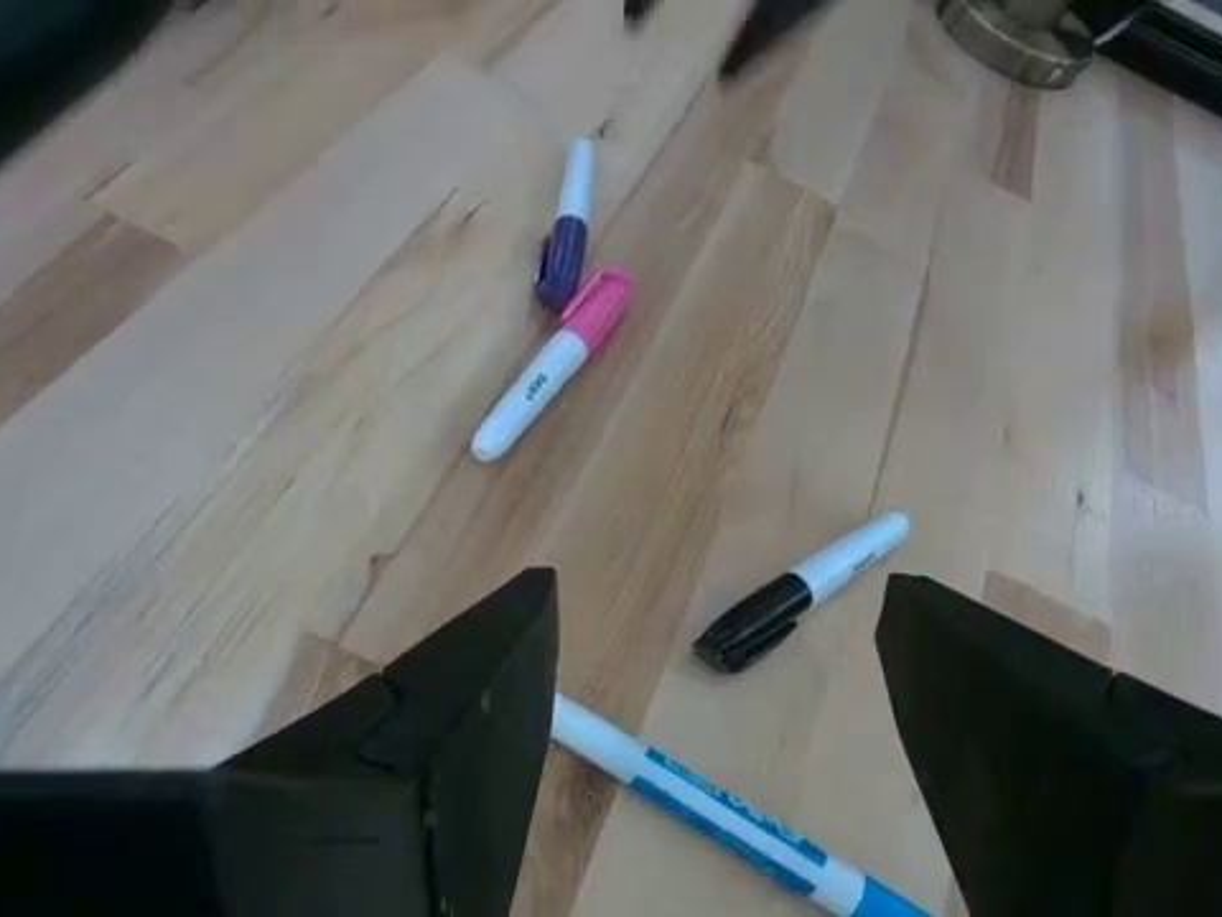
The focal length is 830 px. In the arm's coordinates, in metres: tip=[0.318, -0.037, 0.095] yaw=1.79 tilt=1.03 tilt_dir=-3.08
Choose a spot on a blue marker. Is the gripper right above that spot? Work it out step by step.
Blue marker: pixel (696, 803)
Where the gripper would land: (576, 817)
Error right in the picture ≈ 0.026 m
Error up in the picture ≈ 0.003 m
Picture right, in the arm's axes = (cos(yaw), sin(yaw)) = (cos(1.79), sin(1.79)) = (-0.217, 0.976)
Picture up, in the arm's axes = (-sin(yaw), cos(yaw)) = (-0.976, -0.217)
Move = error right · picture right + error up · picture up = 0.026 · (-0.217, 0.976) + 0.003 · (-0.976, -0.217) = (-0.009, 0.025) m
Goal = tip + move = (0.318, -0.037) + (-0.009, 0.025) = (0.309, -0.012) m
Distance to move = √((-0.009)² + 0.025²) = 0.027 m
Lined up (within 0.02 m)? 0.027 ≥ 0.02, so no
